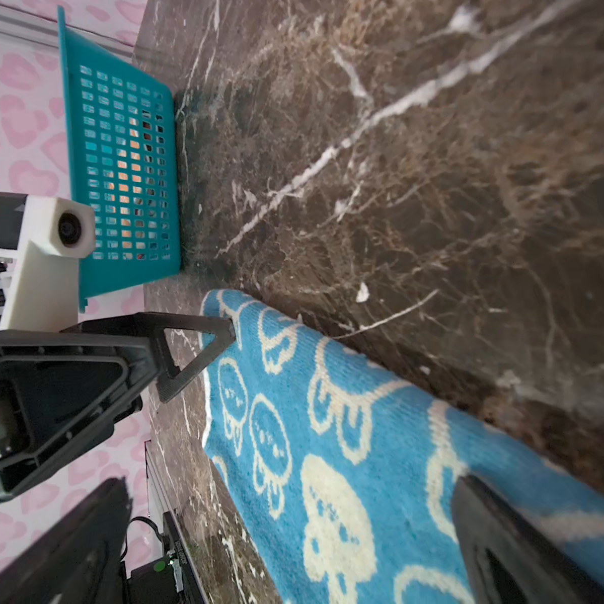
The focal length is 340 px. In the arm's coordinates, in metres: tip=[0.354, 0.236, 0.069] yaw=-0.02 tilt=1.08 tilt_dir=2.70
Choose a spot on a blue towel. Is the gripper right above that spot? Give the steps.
Blue towel: pixel (339, 454)
Where the gripper would land: (394, 452)
Error right in the image ≈ -0.030 m
Error up in the image ≈ -0.015 m
Image right, in the arm's axes = (cos(yaw), sin(yaw)) = (cos(-0.02), sin(-0.02)) = (1.000, -0.020)
Image up, in the arm's axes = (-sin(yaw), cos(yaw)) = (0.020, 1.000)
Move = error right × image right + error up × image up = -0.030 × (1.000, -0.020) + (-0.015) × (0.020, 1.000) = (-0.030, -0.014) m
Target = tip + move = (0.354, 0.236) + (-0.030, -0.014) = (0.324, 0.222) m
Length of the move = √((-0.030)² + (-0.014)²) = 0.033 m
Lined up (within 0.02 m)? 0.033 ≥ 0.02, so no
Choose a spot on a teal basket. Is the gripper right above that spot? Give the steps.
Teal basket: pixel (118, 103)
Where the gripper would land: (394, 452)
Error right in the image ≈ -0.309 m
Error up in the image ≈ 0.211 m
Image right, in the arm's axes = (cos(yaw), sin(yaw)) = (cos(-0.02), sin(-0.02)) = (1.000, -0.020)
Image up, in the arm's axes = (-sin(yaw), cos(yaw)) = (0.020, 1.000)
Move = error right × image right + error up × image up = -0.309 × (1.000, -0.020) + 0.211 × (0.020, 1.000) = (-0.305, 0.217) m
Target = tip + move = (0.354, 0.236) + (-0.305, 0.217) = (0.049, 0.453) m
Length of the move = √((-0.305)² + 0.217²) = 0.374 m
Lined up (within 0.02 m)? 0.374 ≥ 0.02, so no
